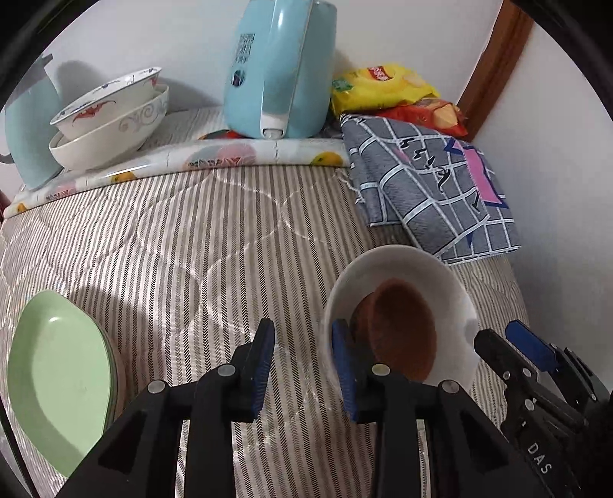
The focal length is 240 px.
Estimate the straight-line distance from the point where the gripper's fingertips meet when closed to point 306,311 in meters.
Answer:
0.052

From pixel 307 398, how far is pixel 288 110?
0.905 ft

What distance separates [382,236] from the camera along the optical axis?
0.233m

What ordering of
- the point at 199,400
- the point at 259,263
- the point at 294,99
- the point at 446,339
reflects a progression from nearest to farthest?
the point at 199,400 < the point at 446,339 < the point at 259,263 < the point at 294,99

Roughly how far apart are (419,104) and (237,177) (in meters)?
0.288

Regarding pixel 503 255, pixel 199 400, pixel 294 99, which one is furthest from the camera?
pixel 503 255

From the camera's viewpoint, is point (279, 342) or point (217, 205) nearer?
point (279, 342)

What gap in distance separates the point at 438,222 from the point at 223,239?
0.191 m

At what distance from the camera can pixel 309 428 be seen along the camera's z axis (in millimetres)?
139

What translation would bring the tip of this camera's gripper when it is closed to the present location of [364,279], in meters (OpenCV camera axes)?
(0.040, -0.026, 0.020)

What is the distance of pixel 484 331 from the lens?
11.4 cm

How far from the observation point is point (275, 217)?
0.729 feet

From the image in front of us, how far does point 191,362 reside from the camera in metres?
0.149

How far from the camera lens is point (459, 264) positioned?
0.238 metres

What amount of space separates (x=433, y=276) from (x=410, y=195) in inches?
3.05

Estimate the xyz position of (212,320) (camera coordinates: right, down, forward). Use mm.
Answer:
(-69, 42, 167)

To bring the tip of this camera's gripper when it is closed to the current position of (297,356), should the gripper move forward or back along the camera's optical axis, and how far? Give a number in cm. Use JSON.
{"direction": "forward", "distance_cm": 3.5}

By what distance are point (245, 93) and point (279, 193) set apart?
13.3cm

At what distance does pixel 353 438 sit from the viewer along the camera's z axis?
14.0cm

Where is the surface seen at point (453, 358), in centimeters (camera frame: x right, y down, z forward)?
(11.1, 6.8, 13.9)

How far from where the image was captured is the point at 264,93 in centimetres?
17.7

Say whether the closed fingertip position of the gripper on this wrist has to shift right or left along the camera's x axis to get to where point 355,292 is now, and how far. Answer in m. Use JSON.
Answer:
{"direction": "right", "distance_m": 0.034}

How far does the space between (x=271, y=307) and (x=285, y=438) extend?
101mm

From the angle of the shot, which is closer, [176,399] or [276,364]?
[176,399]

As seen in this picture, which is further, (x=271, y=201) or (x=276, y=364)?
(x=271, y=201)

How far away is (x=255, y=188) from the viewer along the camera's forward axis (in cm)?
23.5

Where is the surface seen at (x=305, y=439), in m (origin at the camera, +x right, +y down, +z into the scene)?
(0.002, 0.124, 0.134)
